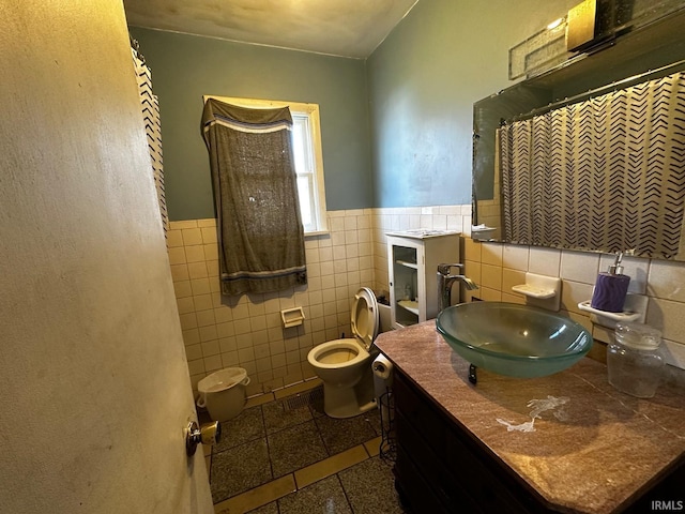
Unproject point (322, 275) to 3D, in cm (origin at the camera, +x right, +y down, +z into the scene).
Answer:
(-16, 15, 222)

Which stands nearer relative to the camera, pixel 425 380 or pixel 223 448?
pixel 425 380

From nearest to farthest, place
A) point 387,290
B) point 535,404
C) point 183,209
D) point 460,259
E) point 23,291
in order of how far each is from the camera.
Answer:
1. point 23,291
2. point 535,404
3. point 460,259
4. point 183,209
5. point 387,290

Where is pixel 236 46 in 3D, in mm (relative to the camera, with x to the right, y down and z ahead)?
(-705, -1393, 1798)

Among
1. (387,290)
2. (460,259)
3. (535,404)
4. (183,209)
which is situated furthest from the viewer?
(387,290)

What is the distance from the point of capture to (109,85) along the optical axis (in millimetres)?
512

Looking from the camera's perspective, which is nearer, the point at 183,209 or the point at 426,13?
the point at 426,13

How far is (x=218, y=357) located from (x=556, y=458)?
6.52ft

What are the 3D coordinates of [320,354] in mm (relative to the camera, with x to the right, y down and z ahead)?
(-157, 699, 1937)

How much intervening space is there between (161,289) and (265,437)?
1504 millimetres

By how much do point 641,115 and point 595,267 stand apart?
462 millimetres

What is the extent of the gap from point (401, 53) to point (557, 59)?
3.38ft

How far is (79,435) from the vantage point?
33 centimetres

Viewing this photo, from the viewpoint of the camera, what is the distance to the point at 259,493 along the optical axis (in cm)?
137

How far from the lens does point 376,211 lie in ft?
7.38

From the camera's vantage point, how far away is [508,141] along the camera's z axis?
114 cm

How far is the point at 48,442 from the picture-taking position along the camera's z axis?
0.93 ft

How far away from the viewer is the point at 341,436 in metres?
1.67

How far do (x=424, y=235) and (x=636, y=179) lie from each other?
765 mm

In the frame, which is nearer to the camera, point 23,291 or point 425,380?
point 23,291

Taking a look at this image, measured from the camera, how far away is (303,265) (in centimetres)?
209

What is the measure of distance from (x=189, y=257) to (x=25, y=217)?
1.71 metres

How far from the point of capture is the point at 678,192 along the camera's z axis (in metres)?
0.74
